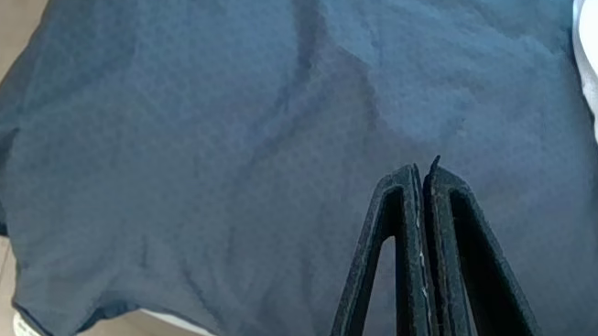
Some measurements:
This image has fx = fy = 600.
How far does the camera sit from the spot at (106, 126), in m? ~0.34 meters
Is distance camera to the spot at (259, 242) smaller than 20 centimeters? Nope
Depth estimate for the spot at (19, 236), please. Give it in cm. ~40 centimeters
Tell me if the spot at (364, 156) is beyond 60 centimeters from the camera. Nope
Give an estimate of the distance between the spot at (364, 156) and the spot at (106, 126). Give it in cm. ~15 centimeters
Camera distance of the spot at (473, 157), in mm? ~395 millimeters
